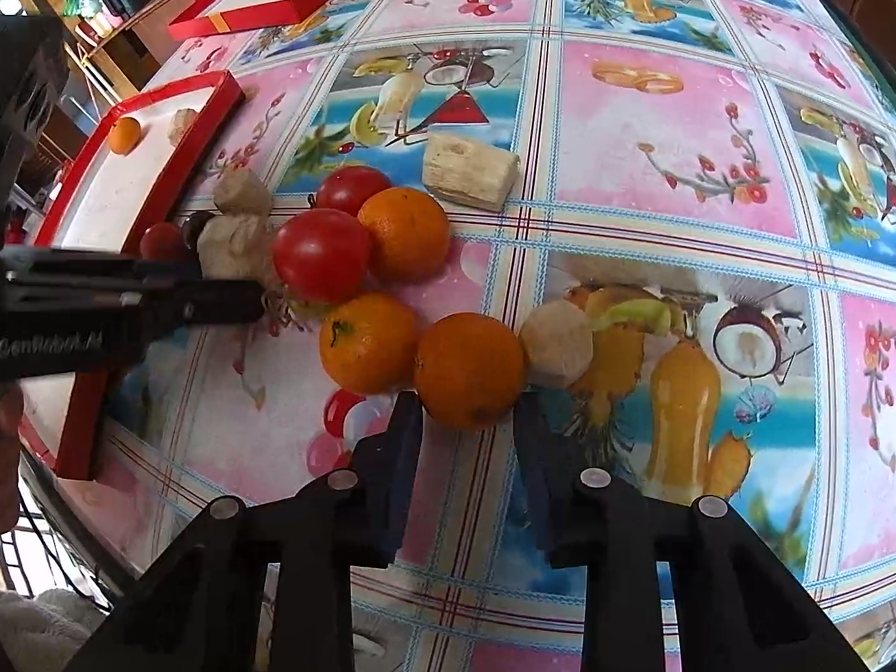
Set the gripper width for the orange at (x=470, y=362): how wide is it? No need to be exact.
0.03 metres.
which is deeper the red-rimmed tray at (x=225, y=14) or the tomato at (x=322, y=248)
The red-rimmed tray.
